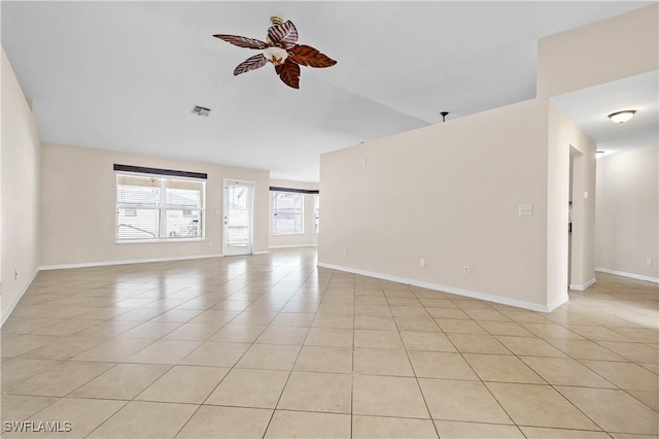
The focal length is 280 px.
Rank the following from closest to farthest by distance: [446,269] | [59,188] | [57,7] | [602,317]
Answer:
[57,7]
[602,317]
[446,269]
[59,188]

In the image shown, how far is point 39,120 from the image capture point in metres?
4.45

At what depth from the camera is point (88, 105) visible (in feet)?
13.2

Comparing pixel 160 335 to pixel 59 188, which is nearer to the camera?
pixel 160 335

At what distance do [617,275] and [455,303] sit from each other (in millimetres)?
4218

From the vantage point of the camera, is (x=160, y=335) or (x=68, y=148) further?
(x=68, y=148)

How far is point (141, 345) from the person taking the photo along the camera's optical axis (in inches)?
86.4

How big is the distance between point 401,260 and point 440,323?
1.85 metres

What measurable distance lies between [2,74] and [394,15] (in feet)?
11.5

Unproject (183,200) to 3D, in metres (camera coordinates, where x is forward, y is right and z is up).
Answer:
(7.24, -3.73, 0.49)

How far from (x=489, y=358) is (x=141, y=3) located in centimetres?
383

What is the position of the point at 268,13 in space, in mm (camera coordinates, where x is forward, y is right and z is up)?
(2408, -522, 1749)

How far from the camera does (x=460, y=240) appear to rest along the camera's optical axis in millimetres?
3799

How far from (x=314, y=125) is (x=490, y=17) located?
115 inches

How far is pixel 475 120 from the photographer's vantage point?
364cm

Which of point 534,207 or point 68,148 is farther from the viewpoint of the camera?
point 68,148

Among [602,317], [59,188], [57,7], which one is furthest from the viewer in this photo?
[59,188]

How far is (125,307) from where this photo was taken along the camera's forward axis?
3139mm

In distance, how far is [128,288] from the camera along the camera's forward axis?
407 centimetres

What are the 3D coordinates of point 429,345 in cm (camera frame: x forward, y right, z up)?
(224, 80, -100)

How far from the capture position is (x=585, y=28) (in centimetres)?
272

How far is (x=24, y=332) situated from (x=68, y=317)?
0.37 metres

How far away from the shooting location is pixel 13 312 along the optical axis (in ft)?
9.60
